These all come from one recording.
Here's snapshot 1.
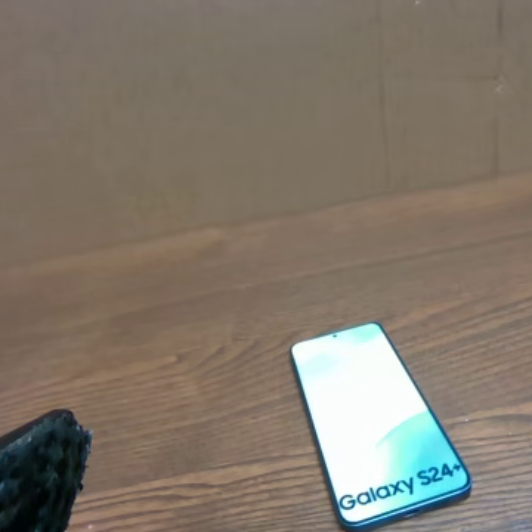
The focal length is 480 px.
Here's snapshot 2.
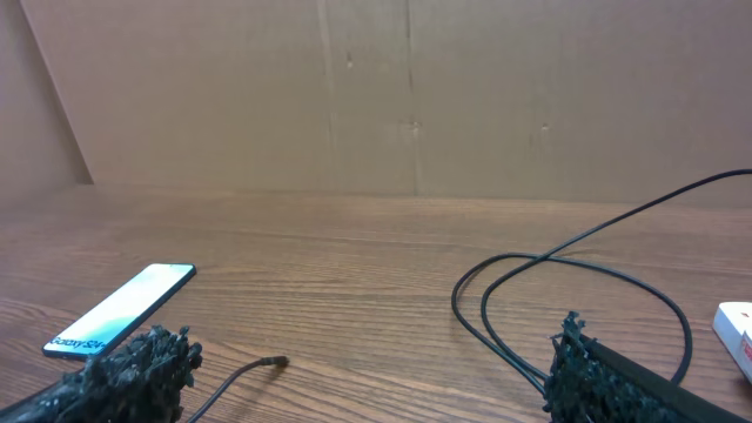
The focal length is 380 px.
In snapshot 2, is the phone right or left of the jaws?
left

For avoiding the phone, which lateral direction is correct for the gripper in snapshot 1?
left

